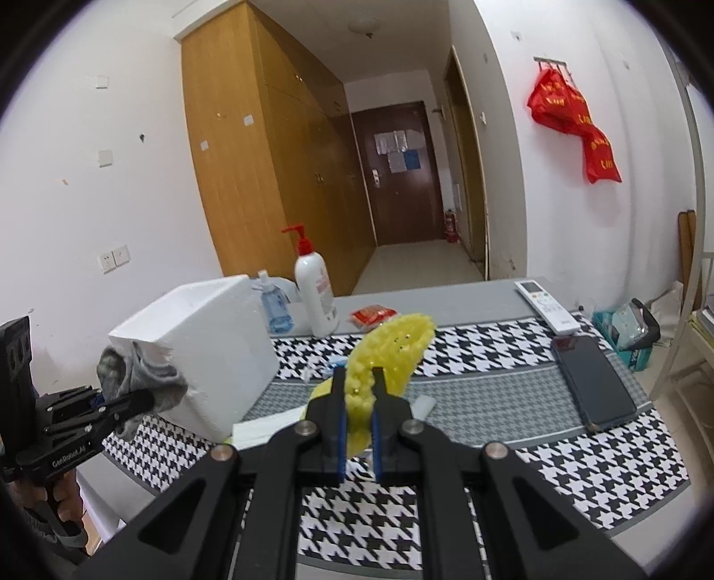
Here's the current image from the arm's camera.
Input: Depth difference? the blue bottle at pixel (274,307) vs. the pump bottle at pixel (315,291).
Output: The gap is 7.0cm.
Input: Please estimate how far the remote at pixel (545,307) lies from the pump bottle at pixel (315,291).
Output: They're about 39.4cm apart.
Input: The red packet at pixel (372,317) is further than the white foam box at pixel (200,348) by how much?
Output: Roughly 20.1cm.
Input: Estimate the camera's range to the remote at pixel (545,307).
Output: 38.1cm from the camera.
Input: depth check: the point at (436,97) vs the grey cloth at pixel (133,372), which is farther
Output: The point at (436,97).
